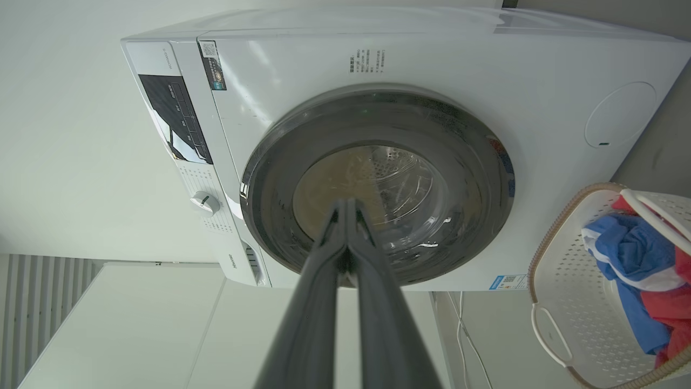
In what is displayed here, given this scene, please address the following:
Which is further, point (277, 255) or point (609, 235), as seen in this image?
point (277, 255)

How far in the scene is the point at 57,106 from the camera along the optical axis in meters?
0.884

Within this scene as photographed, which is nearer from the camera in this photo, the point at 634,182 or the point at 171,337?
the point at 634,182

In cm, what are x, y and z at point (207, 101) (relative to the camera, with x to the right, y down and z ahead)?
(-20.5, -13.7, 40.0)

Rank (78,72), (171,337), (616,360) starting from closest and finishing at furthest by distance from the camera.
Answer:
(616,360) → (78,72) → (171,337)

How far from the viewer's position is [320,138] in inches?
15.67

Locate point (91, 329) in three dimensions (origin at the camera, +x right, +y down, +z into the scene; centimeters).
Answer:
(-102.1, 55.8, 103.1)

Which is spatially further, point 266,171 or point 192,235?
point 192,235

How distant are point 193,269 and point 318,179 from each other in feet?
3.635

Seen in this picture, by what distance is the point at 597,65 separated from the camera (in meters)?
0.357

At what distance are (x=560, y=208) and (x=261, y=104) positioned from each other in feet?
1.969

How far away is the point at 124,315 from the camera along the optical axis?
1.084 metres

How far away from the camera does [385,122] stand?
0.379 meters

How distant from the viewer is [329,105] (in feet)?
1.164

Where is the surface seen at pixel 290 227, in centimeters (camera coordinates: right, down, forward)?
(-11.0, 7.4, 55.3)

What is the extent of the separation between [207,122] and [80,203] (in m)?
1.233

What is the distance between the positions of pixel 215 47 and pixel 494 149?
1.380ft

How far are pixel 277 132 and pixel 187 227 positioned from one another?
111.4 cm

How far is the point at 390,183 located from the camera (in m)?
0.542

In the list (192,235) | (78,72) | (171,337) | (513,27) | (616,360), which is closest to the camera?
(513,27)

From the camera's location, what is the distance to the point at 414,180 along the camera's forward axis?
53.7 centimetres

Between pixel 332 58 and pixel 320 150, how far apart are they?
134mm

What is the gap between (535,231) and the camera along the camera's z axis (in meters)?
0.566
